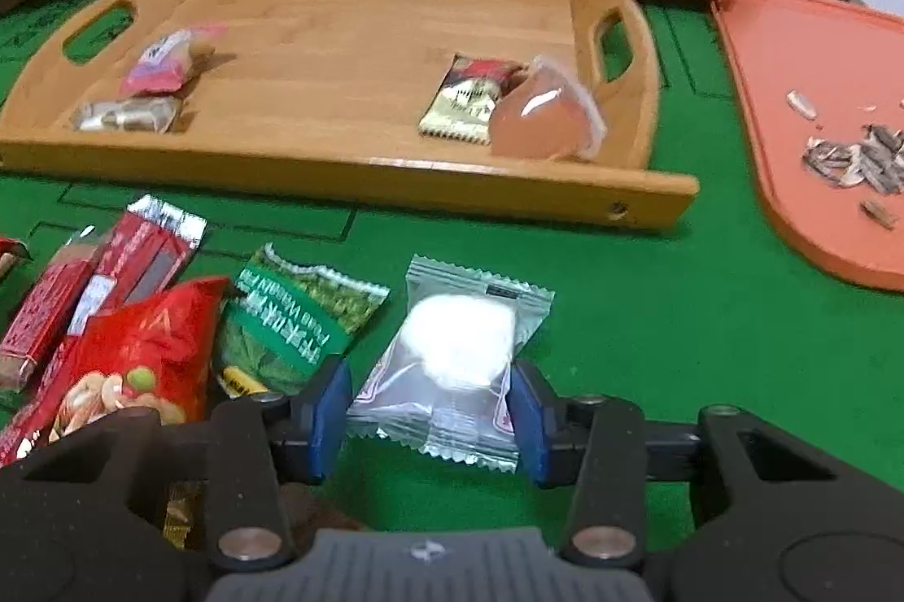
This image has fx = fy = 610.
* **nearer to lens (the orange board at (x=850, y=58) / the white sweet):** the white sweet
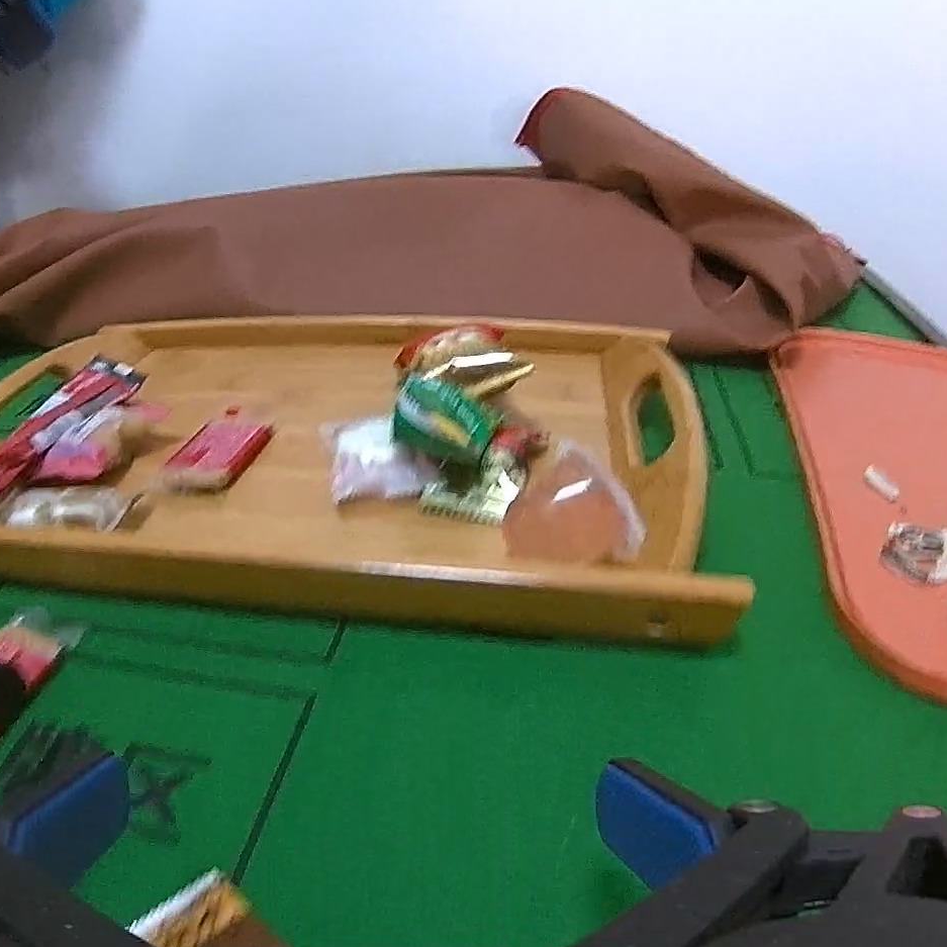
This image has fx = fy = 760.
* **nearer to lens (the green packet / the orange board at (x=944, y=422)):** the green packet
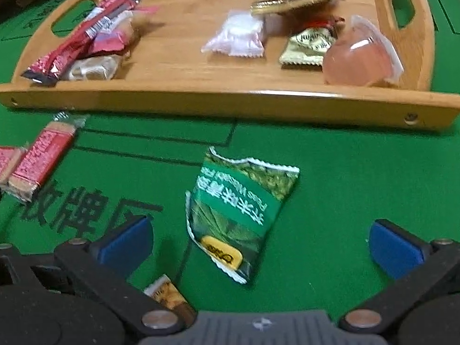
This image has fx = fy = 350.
* **nearer to lens (the wooden tray at (x=188, y=3) / the green packet):** the green packet
